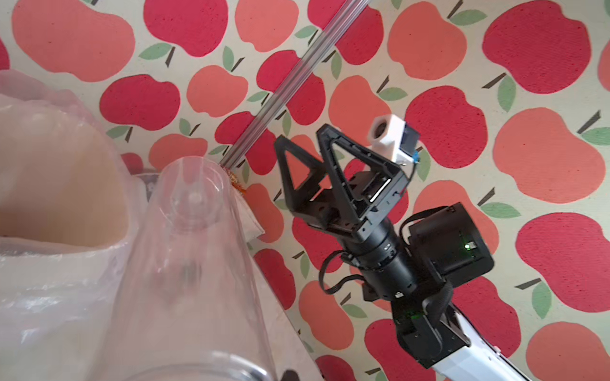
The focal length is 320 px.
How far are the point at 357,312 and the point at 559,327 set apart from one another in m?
0.403

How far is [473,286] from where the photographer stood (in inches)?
29.21

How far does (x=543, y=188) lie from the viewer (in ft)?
2.254

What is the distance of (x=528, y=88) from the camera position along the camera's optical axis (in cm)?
70.0

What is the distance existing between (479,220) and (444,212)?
18.77 inches

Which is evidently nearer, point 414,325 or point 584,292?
point 414,325

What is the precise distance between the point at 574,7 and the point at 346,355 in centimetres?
85.7

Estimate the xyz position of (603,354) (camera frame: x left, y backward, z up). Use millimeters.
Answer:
(-546, -649, -287)

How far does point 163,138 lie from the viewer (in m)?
0.794

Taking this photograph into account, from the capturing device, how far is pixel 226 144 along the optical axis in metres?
0.993

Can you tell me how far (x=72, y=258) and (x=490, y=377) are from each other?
0.430 m

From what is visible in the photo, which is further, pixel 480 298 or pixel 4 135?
pixel 480 298

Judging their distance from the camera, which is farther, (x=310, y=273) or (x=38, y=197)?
(x=310, y=273)

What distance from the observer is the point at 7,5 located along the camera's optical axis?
0.413 m

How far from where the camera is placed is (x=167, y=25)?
59.8 centimetres

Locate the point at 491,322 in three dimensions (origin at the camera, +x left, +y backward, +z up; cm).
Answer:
(-39.3, -72.5, -26.6)

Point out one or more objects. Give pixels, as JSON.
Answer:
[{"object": "held jar", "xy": [185, 299]}]

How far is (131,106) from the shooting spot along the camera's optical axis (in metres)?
0.666
